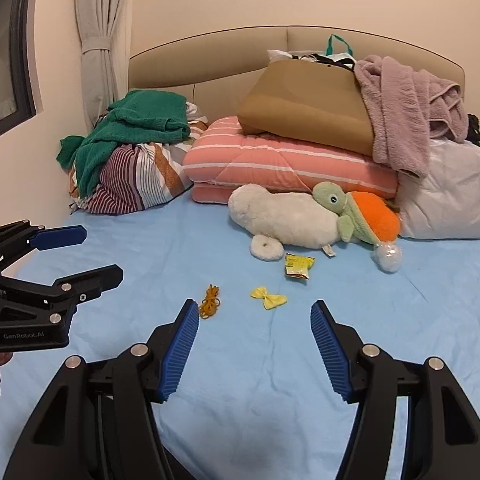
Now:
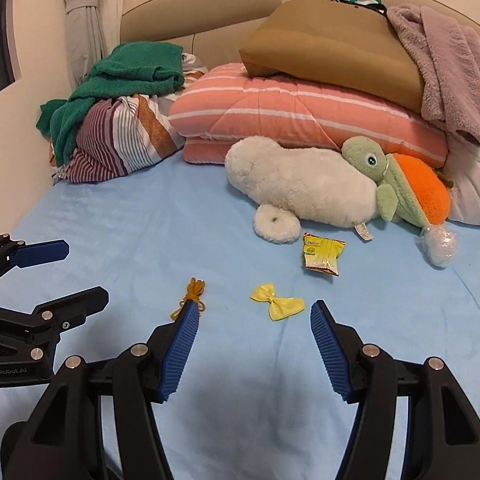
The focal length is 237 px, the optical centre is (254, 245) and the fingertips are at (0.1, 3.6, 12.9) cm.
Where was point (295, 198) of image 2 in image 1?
[279, 229]
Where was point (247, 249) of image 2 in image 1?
[246, 265]
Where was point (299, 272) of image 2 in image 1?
[283, 278]
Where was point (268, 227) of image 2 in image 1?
[260, 250]
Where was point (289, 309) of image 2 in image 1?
[277, 302]
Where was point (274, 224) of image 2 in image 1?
[265, 248]
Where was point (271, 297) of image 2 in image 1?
[264, 294]
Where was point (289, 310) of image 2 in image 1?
[277, 302]
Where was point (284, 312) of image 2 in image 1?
[273, 303]
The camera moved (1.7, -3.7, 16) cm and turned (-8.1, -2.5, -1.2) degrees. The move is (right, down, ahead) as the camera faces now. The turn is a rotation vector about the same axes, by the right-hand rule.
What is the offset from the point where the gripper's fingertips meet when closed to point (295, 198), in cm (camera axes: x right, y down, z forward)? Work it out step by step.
Match in image 1: (279, 229)
Lens distortion: small
Without the rotation = (279, 229) rotated by (8.1, 2.5, 1.2) degrees = (291, 195)
Shift in x = 291 - 295 = -4 px, too small to triangulate
Estimated depth ≈ 35.9 cm
Right of the camera ≈ 6.4 cm
Down from the camera ≈ -7.3 cm
From the fingertips = (right, down, depth) - fingertips = (6.4, -7.3, 35.9) - (0.1, 3.6, 12.9) = (6.3, -10.9, 23.0) cm
Between the fingers? no
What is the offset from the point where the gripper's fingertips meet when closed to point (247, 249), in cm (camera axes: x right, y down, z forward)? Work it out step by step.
Match in image 1: (246, 265)
Lens distortion: small
Without the rotation = (246, 265) rotated by (8.1, 2.5, 1.2) degrees = (256, 231)
Shift in y = 231 - 249 = -18 px
Pixels from centre = 231 - 245 = -14 px
Depth = (focal length · move down - pixels from centre · move ahead) / shift = (237 · (-3.7) - (-14) · 16) / (-18) = (-876.9 - (-224)) / (-18) = -652.9 / (-18) = 36.3 cm
Right of the camera = (x - centre x) · depth / focal length = (247 - 254) · 36.3 / 237 = -1.1 cm
Down from the camera = (y - centre y) · depth / focal length = (249 - 245) · 36.3 / 237 = 0.6 cm
From the fingertips = (right, down, depth) - fingertips = (-1.1, 0.6, 36.3) - (0.1, 3.6, 12.9) = (-1.2, -3.0, 23.4) cm
Between the fingers? no
